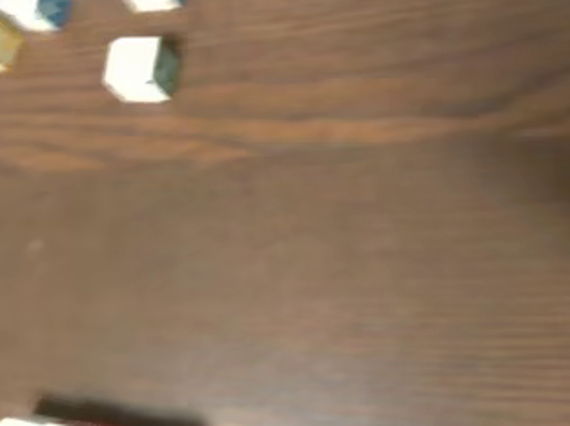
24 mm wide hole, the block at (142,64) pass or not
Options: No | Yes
No
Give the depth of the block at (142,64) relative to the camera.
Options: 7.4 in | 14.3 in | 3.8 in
14.3 in
